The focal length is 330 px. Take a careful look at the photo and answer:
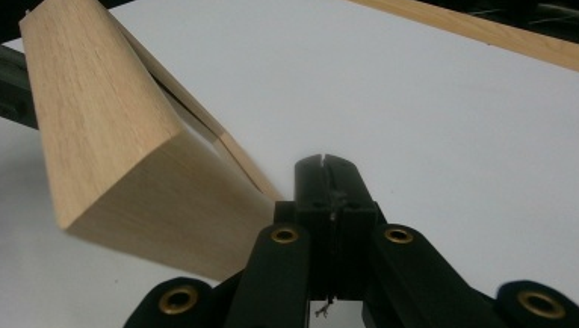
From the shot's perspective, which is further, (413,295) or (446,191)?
(446,191)

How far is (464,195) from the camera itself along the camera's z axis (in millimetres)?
195

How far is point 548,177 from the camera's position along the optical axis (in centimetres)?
20.0

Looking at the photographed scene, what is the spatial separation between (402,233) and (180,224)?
2.16 inches

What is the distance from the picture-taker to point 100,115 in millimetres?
67

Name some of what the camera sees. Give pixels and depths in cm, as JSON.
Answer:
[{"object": "block", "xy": [99, 117], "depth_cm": 6.7}]

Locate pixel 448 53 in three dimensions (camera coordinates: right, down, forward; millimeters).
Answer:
(147, -102, 304)

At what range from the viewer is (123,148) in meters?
0.07

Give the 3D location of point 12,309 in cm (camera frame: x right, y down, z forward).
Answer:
(-14.1, 7.4, 16.5)

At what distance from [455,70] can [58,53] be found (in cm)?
28.7

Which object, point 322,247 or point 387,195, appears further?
point 387,195

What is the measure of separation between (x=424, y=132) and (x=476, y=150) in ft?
0.12

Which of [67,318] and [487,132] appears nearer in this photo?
[67,318]

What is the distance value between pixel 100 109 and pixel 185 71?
264 millimetres

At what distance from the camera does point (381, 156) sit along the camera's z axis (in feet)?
0.72

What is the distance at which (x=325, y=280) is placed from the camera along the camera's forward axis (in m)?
0.08

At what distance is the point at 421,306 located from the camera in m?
0.05

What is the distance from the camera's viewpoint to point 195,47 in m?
0.34
